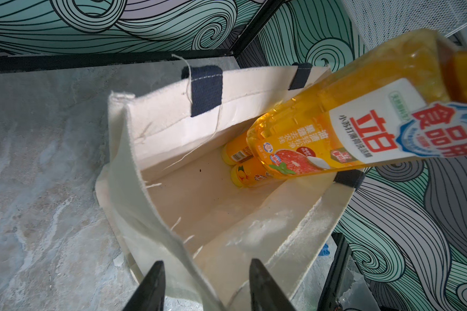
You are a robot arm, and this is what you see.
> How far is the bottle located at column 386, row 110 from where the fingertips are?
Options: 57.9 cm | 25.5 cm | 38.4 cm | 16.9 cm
16.9 cm
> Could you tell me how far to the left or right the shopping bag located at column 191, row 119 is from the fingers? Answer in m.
Left 0.013 m.
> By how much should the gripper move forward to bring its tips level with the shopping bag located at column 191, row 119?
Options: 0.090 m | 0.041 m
0.090 m
